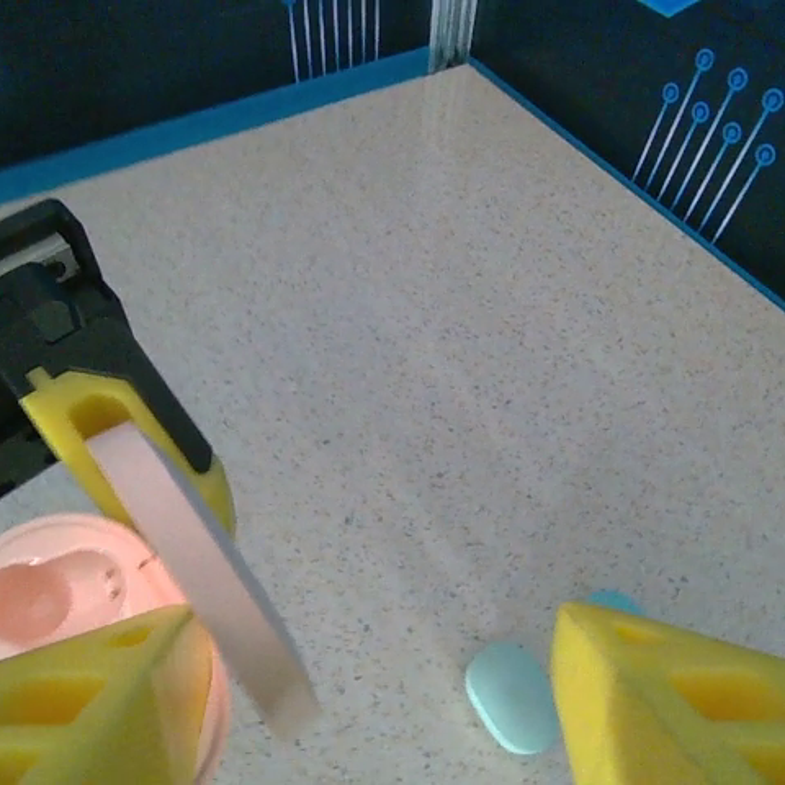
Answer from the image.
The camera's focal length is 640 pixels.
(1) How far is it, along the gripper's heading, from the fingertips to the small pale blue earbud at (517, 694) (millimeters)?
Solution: 172
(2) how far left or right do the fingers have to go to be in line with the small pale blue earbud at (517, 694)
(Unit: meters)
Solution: right: 0.08
